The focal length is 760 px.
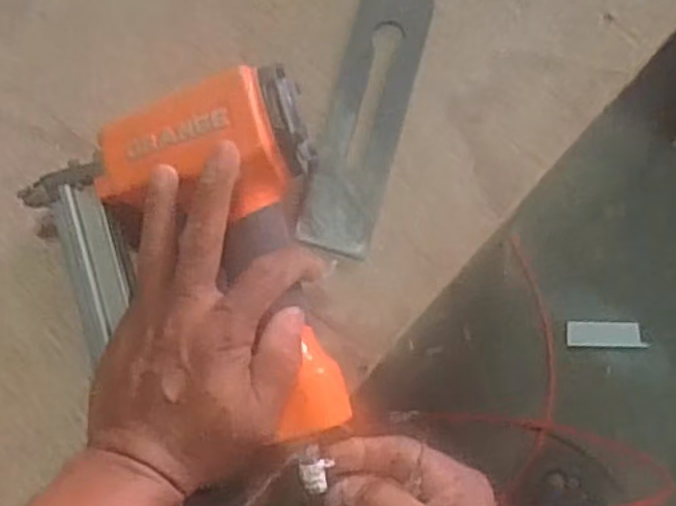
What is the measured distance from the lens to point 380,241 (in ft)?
1.430

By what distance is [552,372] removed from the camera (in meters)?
1.151

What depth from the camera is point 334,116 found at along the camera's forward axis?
17.62 inches

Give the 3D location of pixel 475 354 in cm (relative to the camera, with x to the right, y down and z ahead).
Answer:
(21.1, 15.7, 116.7)

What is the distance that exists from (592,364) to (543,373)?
7.6cm

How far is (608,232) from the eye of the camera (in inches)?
45.81

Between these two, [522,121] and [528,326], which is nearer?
[522,121]

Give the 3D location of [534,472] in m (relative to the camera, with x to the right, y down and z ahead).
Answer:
(0.290, 0.325, 1.116)

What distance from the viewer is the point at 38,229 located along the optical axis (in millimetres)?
457

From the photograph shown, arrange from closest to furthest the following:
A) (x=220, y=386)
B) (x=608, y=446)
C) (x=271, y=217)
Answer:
(x=220, y=386) → (x=271, y=217) → (x=608, y=446)

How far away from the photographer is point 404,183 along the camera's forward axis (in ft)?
1.442

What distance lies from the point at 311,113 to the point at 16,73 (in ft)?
0.625

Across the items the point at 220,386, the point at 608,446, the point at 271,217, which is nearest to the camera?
the point at 220,386

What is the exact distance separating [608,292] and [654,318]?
0.246 feet

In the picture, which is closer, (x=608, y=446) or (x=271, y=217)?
(x=271, y=217)

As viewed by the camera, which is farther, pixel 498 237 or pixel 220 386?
pixel 498 237

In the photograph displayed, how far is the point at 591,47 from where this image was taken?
17.16 inches

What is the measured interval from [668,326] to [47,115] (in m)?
0.968

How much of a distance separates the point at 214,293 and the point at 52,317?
133 mm

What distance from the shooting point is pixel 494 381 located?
1.154 meters

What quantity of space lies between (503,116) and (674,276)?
2.715ft

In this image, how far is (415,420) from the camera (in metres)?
1.161

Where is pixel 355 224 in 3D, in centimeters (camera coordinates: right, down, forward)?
(1.0, -1.6, 43.7)
